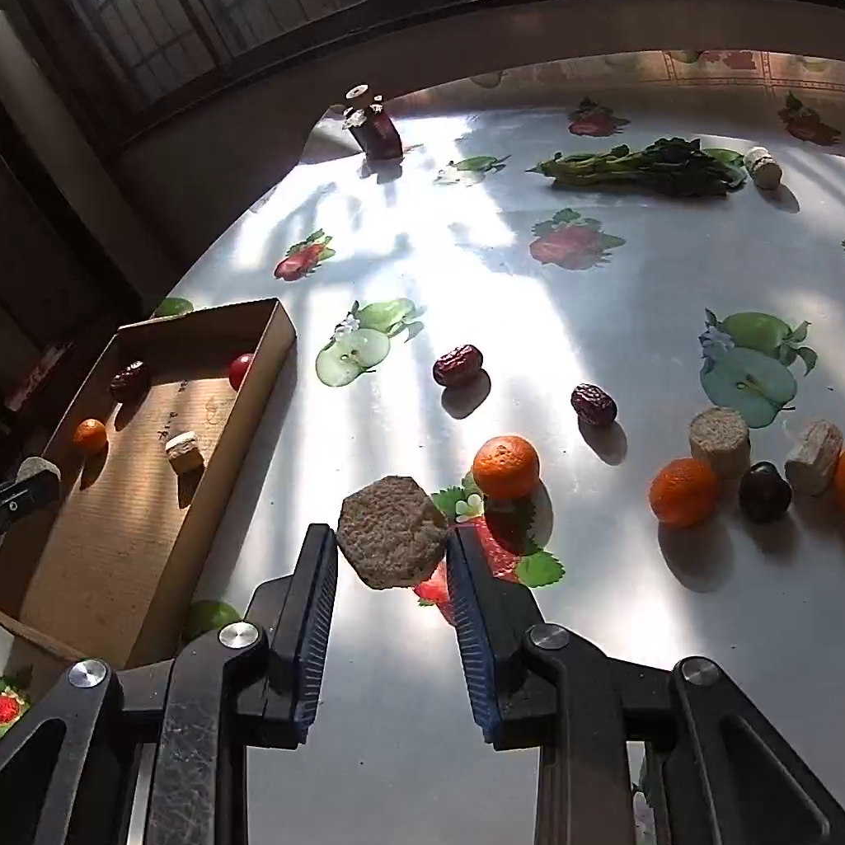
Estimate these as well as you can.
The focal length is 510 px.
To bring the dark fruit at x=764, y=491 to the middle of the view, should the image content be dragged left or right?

Left.

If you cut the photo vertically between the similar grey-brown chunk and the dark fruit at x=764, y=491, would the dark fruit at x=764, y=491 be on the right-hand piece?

Yes.

